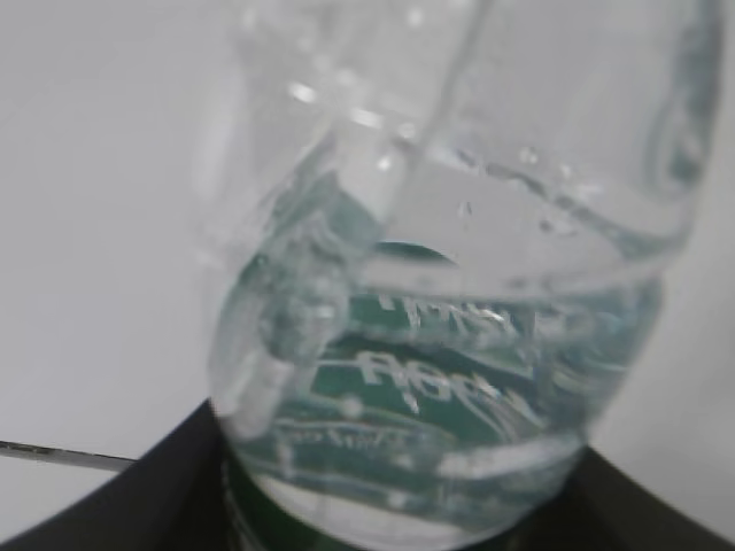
- Figure out whether the point at (x=186, y=445) or the point at (x=172, y=535) is nearer the camera.
- The point at (x=172, y=535).
- From where the camera stands, is the point at (x=78, y=216) or the point at (x=145, y=504) closer?
- The point at (x=145, y=504).
- Length of the straight line joining the point at (x=190, y=458) and the point at (x=132, y=488)?
- 0.9 cm.
- Tell me the distance between the camera and the point at (x=132, y=488).
- 7.7 cm.
- is the camera less than 20 cm away from the point at (x=190, y=458)
Yes or no?
- Yes.
